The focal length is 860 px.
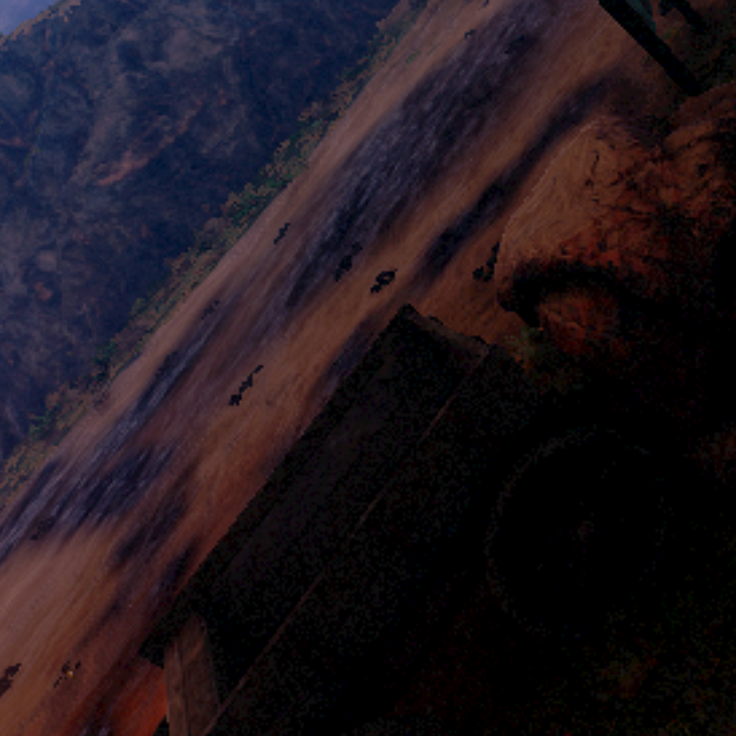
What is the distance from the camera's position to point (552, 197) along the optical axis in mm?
4830

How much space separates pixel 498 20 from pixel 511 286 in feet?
49.2

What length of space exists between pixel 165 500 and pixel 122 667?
335 cm

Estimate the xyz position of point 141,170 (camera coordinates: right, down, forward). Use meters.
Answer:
(-8.27, -7.60, 33.04)

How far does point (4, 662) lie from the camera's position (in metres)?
16.0

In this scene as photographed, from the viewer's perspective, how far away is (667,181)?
4.28 m

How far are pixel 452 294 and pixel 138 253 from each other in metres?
24.4

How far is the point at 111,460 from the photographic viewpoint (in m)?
19.9

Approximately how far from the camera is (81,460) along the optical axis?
22468mm

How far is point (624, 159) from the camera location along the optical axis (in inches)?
175

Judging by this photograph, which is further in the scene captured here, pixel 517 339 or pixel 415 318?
pixel 517 339

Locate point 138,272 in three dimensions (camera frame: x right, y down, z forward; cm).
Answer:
(-788, -367, 3202)

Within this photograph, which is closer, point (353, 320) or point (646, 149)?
point (646, 149)

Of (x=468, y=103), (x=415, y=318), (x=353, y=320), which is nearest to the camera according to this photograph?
(x=415, y=318)

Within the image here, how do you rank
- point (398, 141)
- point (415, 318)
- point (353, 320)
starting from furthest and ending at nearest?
point (398, 141)
point (353, 320)
point (415, 318)

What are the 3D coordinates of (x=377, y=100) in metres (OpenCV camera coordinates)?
(0.27, -7.59, 23.55)

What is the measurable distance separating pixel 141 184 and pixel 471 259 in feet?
83.3

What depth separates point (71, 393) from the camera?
30.4 metres

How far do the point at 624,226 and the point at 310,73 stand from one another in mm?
29507

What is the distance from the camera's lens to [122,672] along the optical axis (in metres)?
11.3

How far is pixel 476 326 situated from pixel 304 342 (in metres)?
5.43

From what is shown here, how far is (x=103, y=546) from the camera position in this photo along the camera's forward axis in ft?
51.2
